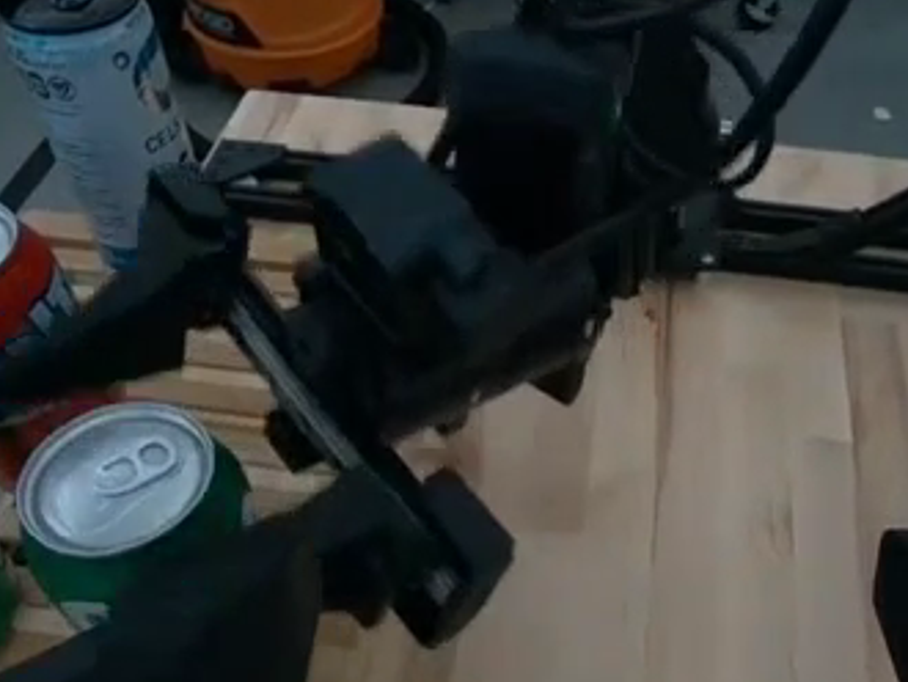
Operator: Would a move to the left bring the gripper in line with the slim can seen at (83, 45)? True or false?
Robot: true
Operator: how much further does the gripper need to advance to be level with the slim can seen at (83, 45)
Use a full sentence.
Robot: Along the gripper's pointing direction, the slim can seen at (83, 45) lies ahead of the fingertips by 27.7 cm.
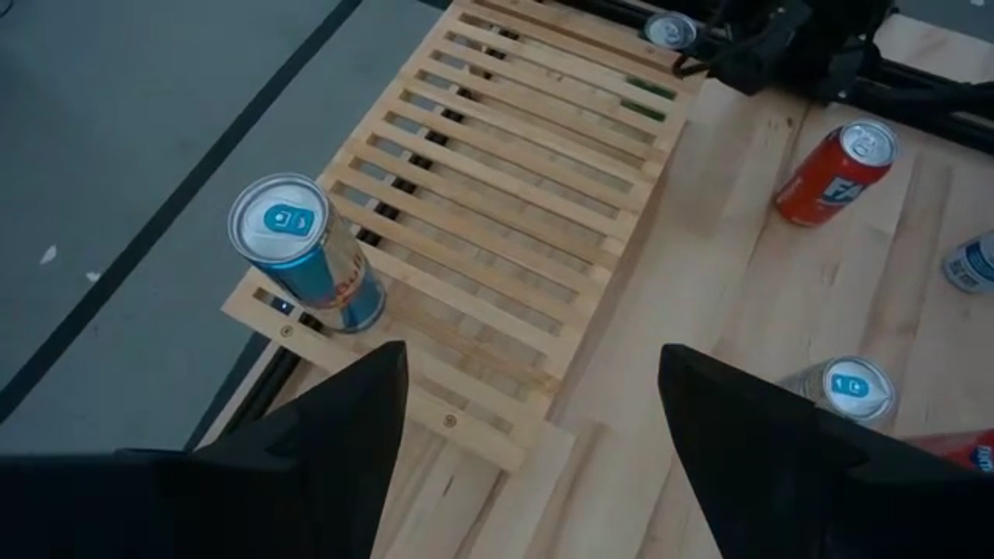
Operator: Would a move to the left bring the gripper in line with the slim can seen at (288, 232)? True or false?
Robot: true
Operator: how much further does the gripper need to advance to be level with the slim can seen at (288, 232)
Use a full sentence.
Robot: Along the gripper's pointing direction, the slim can seen at (288, 232) lies ahead of the fingertips by 14.8 cm.
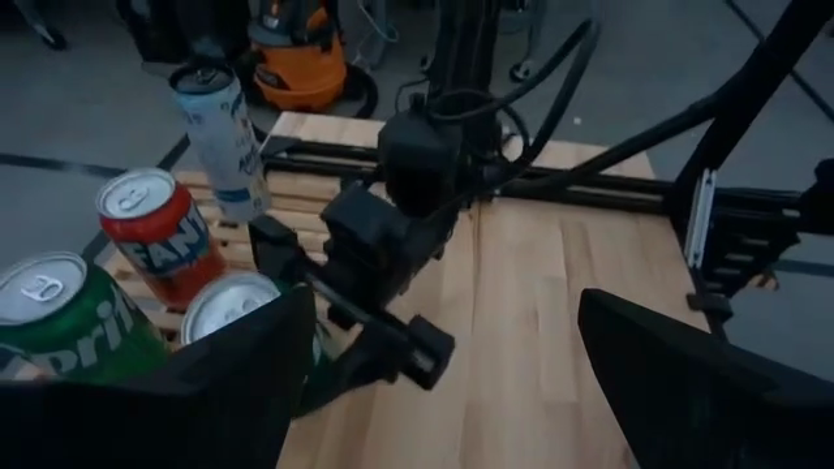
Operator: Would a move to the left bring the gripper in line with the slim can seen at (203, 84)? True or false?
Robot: true
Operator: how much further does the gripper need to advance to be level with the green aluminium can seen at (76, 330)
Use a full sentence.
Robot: Along the gripper's pointing direction, the green aluminium can seen at (76, 330) lies ahead of the fingertips by 12.4 cm.
